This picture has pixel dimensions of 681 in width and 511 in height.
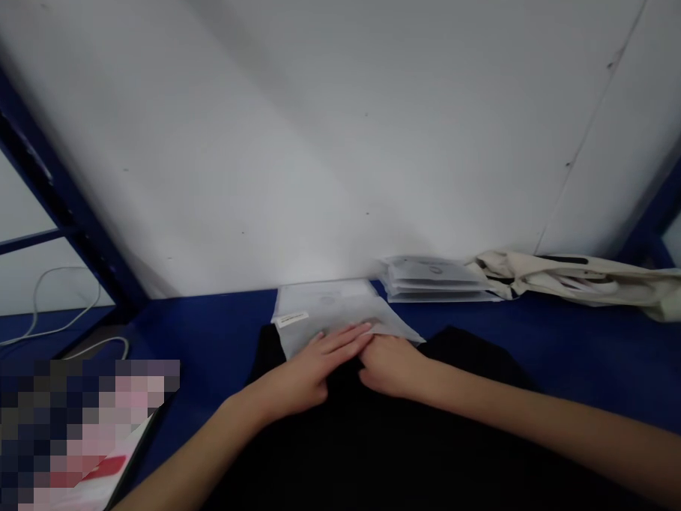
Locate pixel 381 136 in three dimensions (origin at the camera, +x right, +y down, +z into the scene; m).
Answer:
(0.067, -0.265, 0.380)

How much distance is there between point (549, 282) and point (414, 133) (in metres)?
0.413

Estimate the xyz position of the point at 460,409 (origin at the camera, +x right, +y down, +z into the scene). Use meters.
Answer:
(0.099, 0.170, 0.215)

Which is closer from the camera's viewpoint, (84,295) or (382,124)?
(382,124)

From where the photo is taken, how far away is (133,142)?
0.314 metres

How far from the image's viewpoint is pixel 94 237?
0.373m

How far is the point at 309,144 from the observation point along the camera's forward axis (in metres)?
0.367

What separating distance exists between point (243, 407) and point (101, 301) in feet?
1.467

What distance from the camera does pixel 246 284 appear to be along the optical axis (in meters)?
0.498

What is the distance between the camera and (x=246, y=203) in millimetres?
402

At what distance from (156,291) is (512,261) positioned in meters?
0.730

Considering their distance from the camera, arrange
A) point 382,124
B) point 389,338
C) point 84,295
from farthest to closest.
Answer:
point 84,295 → point 382,124 → point 389,338

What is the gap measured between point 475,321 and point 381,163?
0.398 m

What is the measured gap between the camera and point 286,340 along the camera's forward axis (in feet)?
1.072

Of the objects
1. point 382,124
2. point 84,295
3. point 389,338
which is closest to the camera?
point 389,338

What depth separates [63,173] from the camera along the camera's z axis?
1.036 ft

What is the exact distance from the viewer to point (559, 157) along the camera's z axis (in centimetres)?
47.0

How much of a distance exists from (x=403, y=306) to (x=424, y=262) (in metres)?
0.137

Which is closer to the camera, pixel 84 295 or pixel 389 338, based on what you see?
pixel 389 338

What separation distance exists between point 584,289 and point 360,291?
1.301 ft

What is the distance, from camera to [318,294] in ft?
1.557

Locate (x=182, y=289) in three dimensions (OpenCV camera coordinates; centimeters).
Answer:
(-34.5, 9.7, 48.0)

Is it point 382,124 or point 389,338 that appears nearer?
point 389,338
